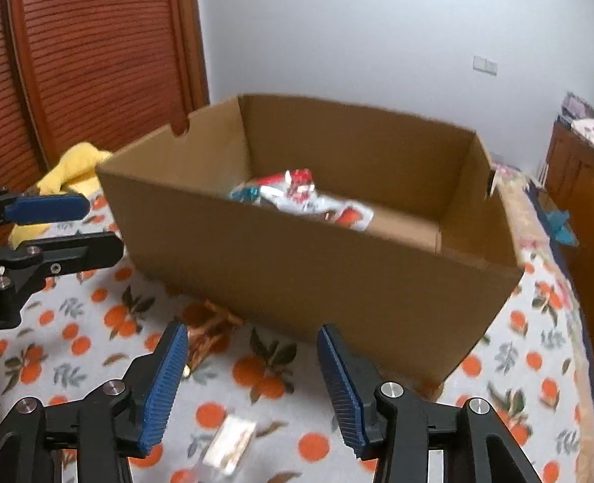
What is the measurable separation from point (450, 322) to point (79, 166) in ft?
2.45

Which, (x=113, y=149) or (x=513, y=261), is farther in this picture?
(x=113, y=149)

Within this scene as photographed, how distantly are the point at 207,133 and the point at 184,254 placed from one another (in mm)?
174

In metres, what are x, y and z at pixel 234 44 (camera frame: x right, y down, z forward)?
(-0.385, -1.391, 1.832)

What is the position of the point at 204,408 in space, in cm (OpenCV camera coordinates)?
(-6.1, 11.6, 18.5)

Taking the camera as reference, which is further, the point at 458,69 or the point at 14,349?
the point at 458,69

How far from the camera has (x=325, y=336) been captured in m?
0.11

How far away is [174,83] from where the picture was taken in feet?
3.49

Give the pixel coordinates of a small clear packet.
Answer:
[227, 446]

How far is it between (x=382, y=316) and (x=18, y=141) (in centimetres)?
92.4

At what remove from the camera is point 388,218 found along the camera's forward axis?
36.3 centimetres

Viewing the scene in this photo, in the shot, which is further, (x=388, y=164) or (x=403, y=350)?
(x=388, y=164)

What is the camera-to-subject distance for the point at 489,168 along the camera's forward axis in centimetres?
21.5

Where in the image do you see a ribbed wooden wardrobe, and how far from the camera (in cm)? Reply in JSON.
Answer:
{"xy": [84, 41], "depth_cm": 61.5}

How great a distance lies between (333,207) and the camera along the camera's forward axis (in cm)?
33.6

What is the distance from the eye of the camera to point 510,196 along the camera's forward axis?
0.97m

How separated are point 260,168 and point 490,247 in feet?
1.07

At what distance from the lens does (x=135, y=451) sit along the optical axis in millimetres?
56

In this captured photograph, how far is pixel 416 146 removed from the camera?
0.32 metres
